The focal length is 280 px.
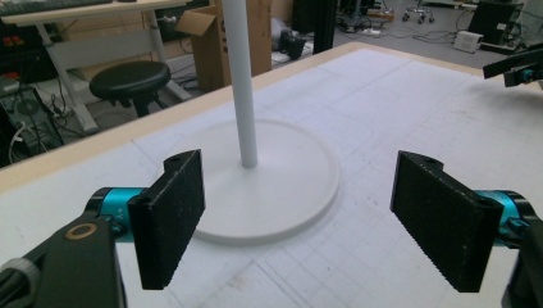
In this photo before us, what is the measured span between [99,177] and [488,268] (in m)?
0.402

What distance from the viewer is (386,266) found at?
0.234 m

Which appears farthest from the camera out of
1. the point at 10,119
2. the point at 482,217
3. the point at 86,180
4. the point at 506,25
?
the point at 506,25

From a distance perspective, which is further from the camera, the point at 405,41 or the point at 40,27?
the point at 405,41

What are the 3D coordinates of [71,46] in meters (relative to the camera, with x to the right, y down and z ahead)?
(-1.140, -0.608, 1.565)

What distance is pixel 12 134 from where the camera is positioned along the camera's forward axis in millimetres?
1266

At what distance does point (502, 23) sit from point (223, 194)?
3399mm

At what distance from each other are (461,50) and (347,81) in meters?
2.940

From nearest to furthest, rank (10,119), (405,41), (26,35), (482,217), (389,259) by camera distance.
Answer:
1. (482,217)
2. (389,259)
3. (10,119)
4. (26,35)
5. (405,41)

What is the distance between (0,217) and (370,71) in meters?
0.627

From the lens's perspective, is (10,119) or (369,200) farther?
(10,119)

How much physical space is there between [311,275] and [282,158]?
0.144 meters

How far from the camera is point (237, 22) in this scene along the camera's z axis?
22.8 centimetres

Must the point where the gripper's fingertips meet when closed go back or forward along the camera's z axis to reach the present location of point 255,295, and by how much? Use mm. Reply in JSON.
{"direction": "forward", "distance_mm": 101}

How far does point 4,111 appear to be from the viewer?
1220 millimetres

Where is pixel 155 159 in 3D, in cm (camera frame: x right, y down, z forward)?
(-14.7, 0.7, 35.2)

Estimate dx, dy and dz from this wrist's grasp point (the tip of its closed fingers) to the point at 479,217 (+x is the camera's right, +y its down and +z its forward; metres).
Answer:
(0.039, 0.007, -0.049)

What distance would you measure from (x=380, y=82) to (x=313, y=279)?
439 mm

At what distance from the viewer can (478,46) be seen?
2.712 metres

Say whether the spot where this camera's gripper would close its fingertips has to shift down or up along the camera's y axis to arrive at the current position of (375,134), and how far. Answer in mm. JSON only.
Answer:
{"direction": "up", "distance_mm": 36}

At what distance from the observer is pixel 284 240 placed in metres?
0.255

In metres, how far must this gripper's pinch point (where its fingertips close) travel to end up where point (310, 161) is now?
0.221

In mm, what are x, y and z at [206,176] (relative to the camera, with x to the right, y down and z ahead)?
(-72, 25, 310)

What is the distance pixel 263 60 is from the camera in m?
2.081

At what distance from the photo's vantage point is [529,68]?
1.342 feet

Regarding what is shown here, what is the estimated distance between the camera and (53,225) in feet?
0.879

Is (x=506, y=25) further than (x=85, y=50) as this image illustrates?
Yes
